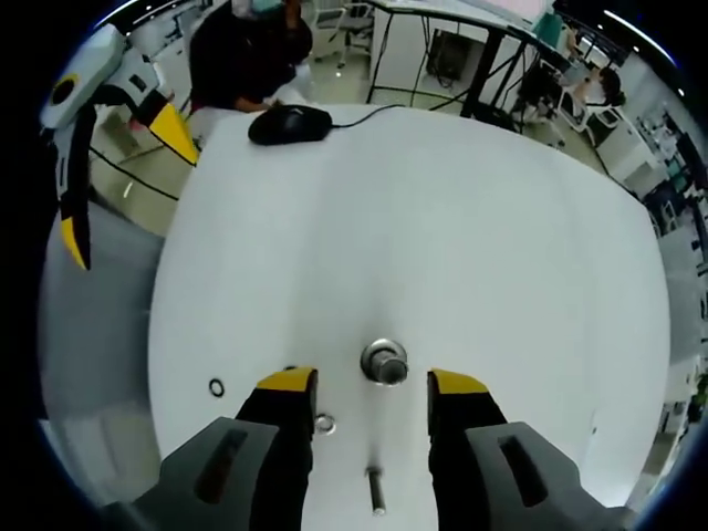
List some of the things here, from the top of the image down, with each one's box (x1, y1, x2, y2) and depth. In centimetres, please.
- black computer mouse: [248, 105, 333, 145], 22.7 cm
- white desk: [149, 108, 669, 530], 21.2 cm
- metal cylinder: [361, 339, 408, 386], 12.1 cm
- black rubber ring: [209, 378, 225, 398], 16.7 cm

